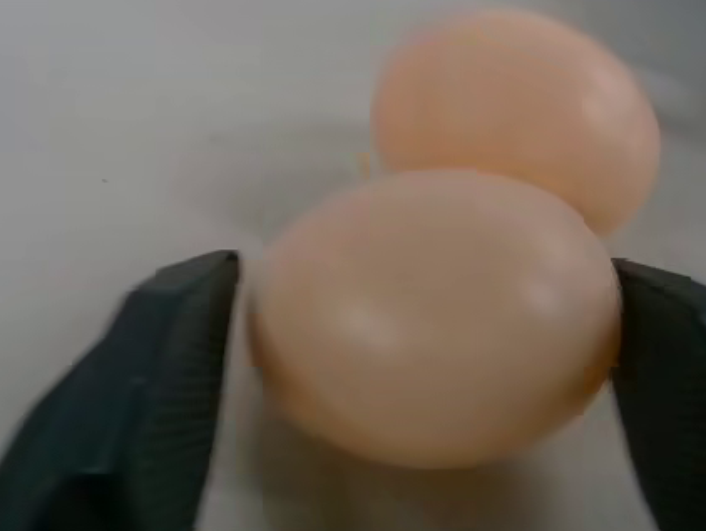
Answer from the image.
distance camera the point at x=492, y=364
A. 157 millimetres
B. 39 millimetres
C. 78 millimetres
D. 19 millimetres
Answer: C
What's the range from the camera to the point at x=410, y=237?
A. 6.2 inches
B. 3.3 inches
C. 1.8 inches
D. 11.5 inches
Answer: B
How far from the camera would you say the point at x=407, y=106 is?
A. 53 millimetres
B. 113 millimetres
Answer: B
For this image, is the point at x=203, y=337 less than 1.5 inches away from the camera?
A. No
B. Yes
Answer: A
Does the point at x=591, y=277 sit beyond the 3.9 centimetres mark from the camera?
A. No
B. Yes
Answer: B
